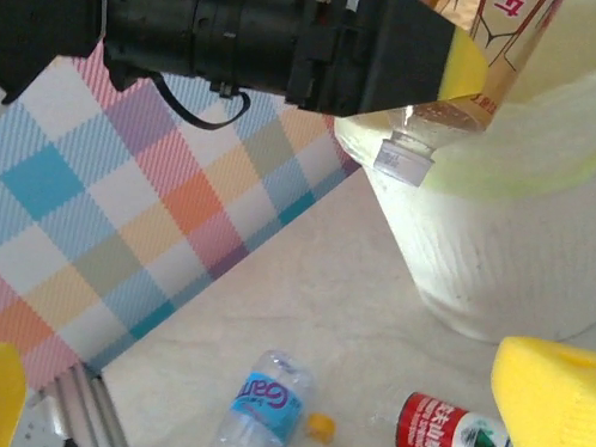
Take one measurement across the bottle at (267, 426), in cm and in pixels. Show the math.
Physical span ≈ 7.3 cm
Edges: (231, 405), (290, 440)
Span in pixels = √((290 - 231)² + (440 - 405)²) = 69 px
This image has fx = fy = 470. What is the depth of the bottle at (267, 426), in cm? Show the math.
Distance = focal length × physical span / span in pixels = 470 × 7.3 / 69 = 49.7 cm
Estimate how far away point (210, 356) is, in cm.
68.6
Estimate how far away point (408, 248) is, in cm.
49.9
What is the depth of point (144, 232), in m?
0.790
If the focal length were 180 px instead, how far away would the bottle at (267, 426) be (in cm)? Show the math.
Distance = focal length × physical span / span in pixels = 180 × 7.3 / 69 = 19.0 cm
